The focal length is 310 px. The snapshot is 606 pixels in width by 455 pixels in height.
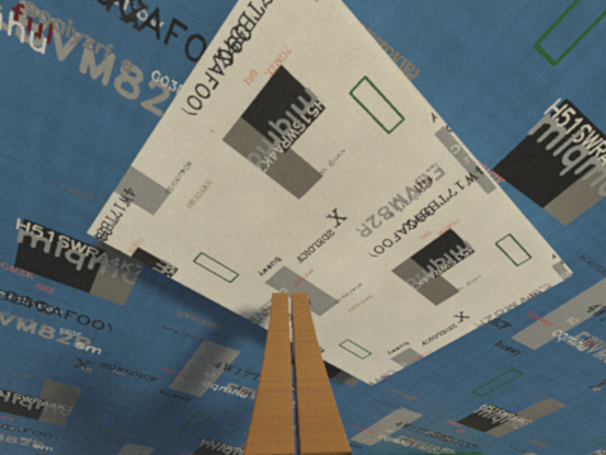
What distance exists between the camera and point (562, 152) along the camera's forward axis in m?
0.130

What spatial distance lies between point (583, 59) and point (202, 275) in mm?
162

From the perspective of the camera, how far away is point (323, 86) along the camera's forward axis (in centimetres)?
9.5

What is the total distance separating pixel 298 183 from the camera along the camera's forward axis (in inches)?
4.46

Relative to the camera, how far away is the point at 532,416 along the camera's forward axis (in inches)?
10.17

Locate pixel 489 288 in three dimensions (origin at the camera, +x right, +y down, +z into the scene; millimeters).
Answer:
(86, 28, 150)

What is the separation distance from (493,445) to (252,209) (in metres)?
0.318

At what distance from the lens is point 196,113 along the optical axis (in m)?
0.097

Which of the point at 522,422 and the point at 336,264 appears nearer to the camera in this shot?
the point at 336,264

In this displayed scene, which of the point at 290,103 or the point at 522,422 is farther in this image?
the point at 522,422

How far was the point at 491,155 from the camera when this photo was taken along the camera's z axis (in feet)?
0.422

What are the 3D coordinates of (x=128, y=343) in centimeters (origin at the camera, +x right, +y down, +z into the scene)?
(-10.4, 6.9, 18.4)

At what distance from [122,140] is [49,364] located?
0.551ft

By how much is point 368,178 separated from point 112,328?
0.165 m

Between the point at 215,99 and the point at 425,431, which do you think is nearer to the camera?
the point at 215,99

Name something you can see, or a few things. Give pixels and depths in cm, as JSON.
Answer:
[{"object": "book", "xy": [323, 188], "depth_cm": 11.5}]

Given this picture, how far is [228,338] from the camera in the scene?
0.610ft

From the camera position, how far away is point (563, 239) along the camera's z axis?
15.6cm
